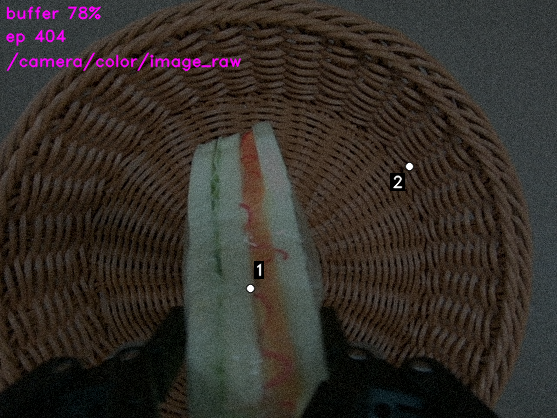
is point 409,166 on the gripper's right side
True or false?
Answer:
True
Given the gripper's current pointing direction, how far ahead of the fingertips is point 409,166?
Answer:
Approximately 6.2 cm
